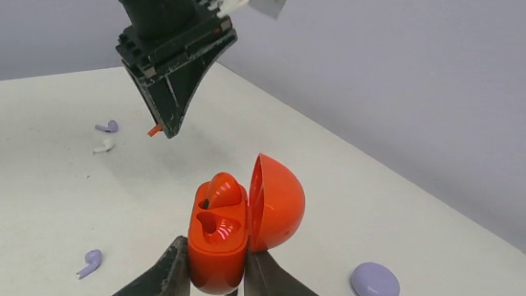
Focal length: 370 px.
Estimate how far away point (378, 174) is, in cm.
58.5
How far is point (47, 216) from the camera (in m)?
0.392
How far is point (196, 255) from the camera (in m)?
0.121
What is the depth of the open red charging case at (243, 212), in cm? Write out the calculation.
Physical size ~ 4.7 cm
Opposite edges: (190, 263), (289, 170)
Apparent size = sqrt((289 - 190)**2 + (263 - 170)**2) = 136 px
Distance = focal length * physical size / apparent size = 370 * 4.7 / 136 = 12.8 cm
